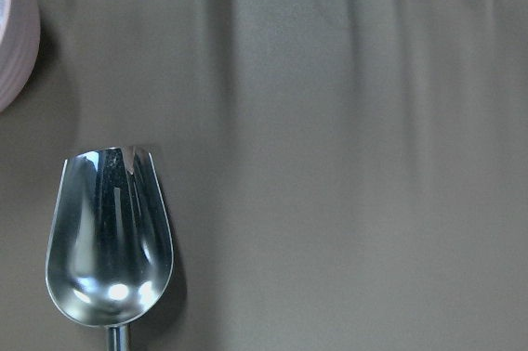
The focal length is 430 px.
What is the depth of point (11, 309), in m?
0.368
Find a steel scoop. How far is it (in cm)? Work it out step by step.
Position in the image: (110, 248)
Edge pixels: (47, 286), (159, 299)
Apparent size = sqrt((159 - 47)^2 + (299 - 286)^2) = 113 px
Physical size ≈ 8.6 cm
Distance = focal length * physical size / apparent size = 430 * 8.6 / 113 = 32.7 cm
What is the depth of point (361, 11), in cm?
38.0
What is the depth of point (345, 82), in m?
0.379
